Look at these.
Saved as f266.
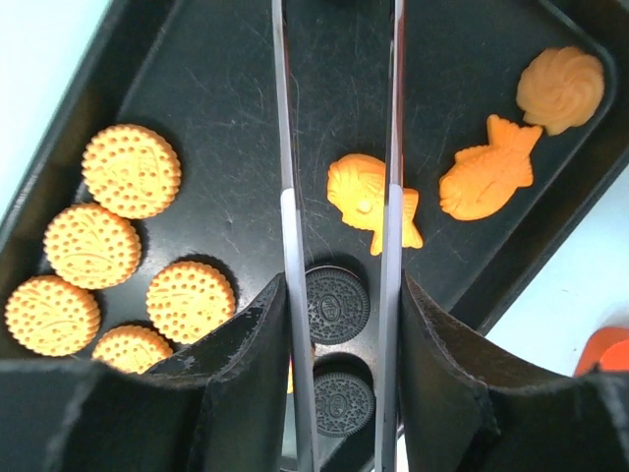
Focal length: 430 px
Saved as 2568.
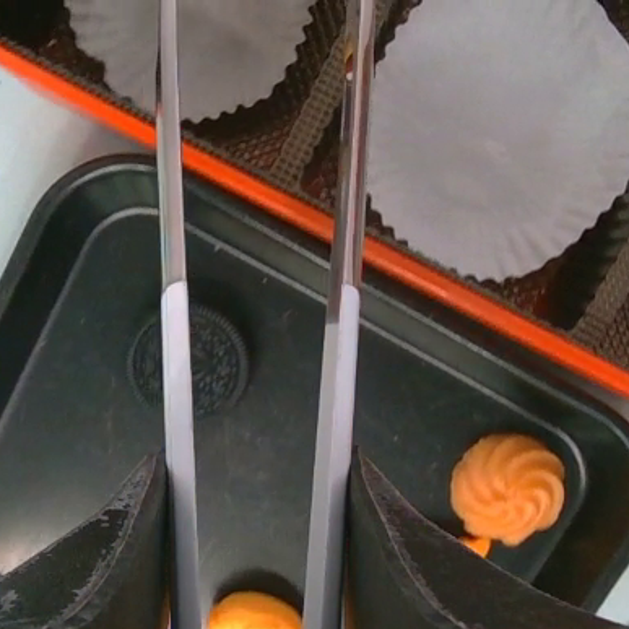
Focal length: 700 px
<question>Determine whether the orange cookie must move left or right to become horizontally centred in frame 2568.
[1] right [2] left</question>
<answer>[2]</answer>
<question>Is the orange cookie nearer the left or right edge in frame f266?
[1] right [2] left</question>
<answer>[2]</answer>
